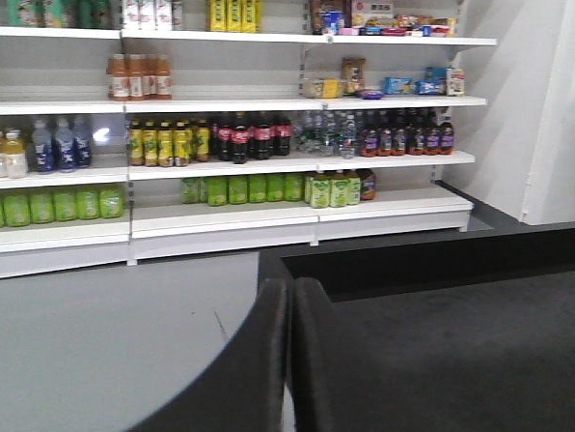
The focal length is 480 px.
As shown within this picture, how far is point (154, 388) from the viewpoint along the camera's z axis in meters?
1.55

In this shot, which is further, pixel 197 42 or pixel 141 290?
pixel 197 42

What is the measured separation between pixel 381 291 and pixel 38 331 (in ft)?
5.08

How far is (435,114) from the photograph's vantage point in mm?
2745

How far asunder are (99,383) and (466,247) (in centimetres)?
129.1

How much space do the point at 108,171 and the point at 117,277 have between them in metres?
0.50

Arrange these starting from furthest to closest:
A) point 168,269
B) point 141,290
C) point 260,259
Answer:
point 168,269, point 141,290, point 260,259

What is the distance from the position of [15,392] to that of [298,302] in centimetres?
173.2

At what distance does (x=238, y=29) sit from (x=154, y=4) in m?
0.40

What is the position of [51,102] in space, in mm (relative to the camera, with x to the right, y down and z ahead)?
(-1062, -510, 2158)

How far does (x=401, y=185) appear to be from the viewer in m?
2.99

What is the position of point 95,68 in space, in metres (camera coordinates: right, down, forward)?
(-0.957, -0.740, 2.384)

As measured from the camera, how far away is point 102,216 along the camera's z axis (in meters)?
2.42

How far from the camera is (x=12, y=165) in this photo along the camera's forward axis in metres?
2.11

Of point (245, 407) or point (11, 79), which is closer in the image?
point (245, 407)

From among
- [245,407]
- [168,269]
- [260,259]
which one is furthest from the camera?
[168,269]

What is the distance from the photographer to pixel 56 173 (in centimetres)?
221.1

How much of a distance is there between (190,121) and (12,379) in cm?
133.8

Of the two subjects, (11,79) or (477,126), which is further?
(477,126)

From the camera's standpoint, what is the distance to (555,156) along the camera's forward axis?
2.37 m

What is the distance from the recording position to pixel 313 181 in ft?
8.30

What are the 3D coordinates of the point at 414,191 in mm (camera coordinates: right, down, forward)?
(763, -146, 2886)

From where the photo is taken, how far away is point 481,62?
2766 mm
